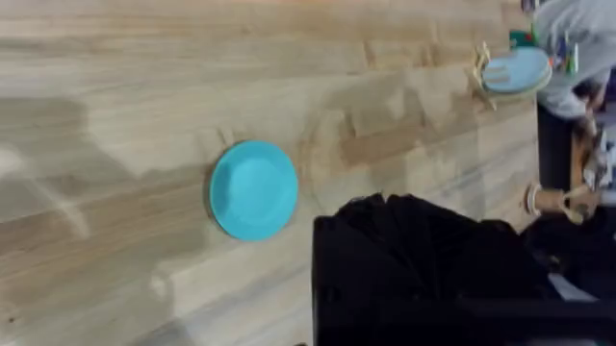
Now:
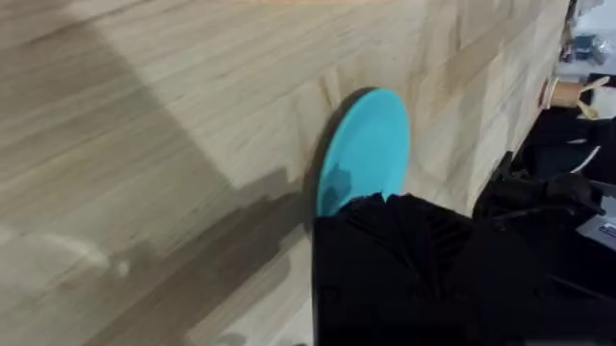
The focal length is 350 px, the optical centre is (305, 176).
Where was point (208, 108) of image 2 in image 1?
[147, 127]
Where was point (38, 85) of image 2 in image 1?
[83, 105]
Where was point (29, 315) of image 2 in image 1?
[57, 182]
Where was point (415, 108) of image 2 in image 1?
[308, 164]
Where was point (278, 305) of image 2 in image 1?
[183, 250]
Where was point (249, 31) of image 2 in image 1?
[172, 101]
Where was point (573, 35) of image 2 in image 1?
[605, 164]
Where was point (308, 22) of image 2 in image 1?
[208, 102]
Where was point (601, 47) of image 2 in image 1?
out of view
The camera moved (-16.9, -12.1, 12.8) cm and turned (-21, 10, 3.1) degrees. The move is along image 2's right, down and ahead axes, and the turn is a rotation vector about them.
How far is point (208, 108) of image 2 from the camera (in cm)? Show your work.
Match in image 1: (147, 127)
Lens distortion: small
Without the rotation = (147, 127) rotated by (21, -10, -3.1) degrees = (30, -19)
Shift in x = 30 - 208 = -178 px
Pixels from centre = 30 - 305 = -275 px
Depth = (focal length · move right - pixels from centre · move ahead) / shift = (350 · (-16.9) - (-275) · 12.8) / (-178) = (-5915 - (-3520)) / (-178) = -2395 / (-178) = 13.5 cm
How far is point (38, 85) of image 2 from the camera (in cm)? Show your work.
Match in image 1: (83, 105)
Lens distortion: small
Without the rotation = (83, 105) rotated by (21, -10, -3.1) degrees = (-75, -53)
Shift in y = -53 - 85 = -138 px
Pixels from centre = -53 - 176 = -229 px
Depth = (focal length · move down - pixels from centre · move ahead) / shift = (350 · (-12.1) - (-229) · 12.8) / (-138) = (-4235 - (-2931.2)) / (-138) = -1303.8 / (-138) = 9.4 cm
